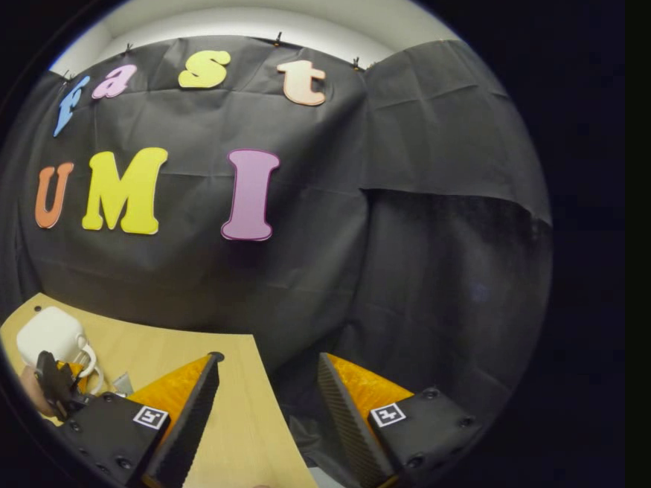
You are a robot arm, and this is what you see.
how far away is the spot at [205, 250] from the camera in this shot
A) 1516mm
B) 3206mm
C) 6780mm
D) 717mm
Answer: D) 717mm
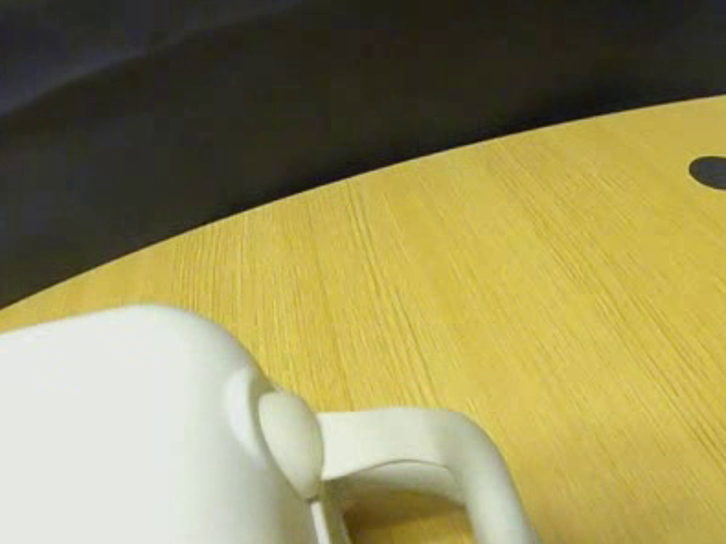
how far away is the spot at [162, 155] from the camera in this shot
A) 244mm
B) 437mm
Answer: B) 437mm
